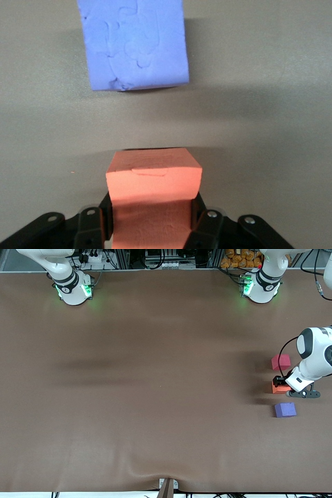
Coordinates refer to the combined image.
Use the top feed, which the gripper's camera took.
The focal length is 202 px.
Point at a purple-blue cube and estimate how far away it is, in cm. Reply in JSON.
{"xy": [134, 44], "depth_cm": 11.9}
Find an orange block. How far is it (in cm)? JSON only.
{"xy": [153, 176], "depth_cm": 13.1}
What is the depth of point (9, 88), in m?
0.180
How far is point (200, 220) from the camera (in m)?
0.110
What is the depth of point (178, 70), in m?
0.123
